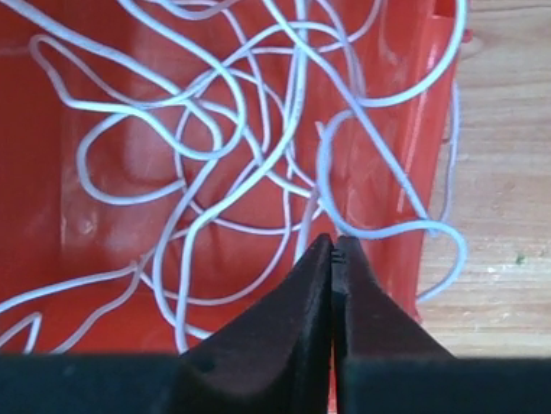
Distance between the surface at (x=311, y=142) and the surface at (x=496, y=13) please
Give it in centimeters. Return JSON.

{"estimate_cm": 7.7}

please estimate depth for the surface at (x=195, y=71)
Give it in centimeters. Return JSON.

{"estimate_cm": 20.5}

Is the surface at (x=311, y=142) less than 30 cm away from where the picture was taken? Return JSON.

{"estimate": true}

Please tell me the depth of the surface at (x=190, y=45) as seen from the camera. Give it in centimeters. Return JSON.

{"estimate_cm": 20.3}

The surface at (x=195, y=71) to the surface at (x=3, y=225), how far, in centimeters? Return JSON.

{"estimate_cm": 7.2}

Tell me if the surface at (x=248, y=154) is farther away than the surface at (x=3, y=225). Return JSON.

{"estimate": true}

